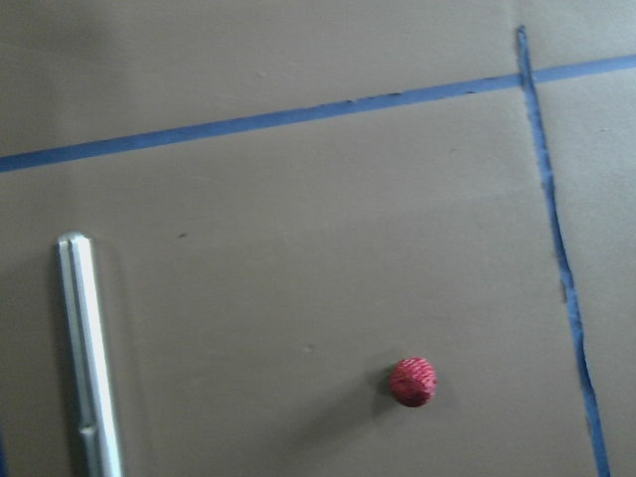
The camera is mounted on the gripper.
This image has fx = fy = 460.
How far from the camera would you say the spot at pixel (468,382) is? No need to be exact. Answer: 325 millimeters.
More than 120 millimeters between the camera and the spot at pixel (81,289)? Reply YES or NO. Answer: YES.
How far away from the viewer does the spot at pixel (335,277) sit? No need to be exact. Answer: 317 millimeters.
What's the camera depth reading for the spot at pixel (61,117)? No need to be exact. Answer: 301 millimeters.
How far does the camera sit from the spot at pixel (345,171)? No need to be exact. Answer: 322 millimeters.
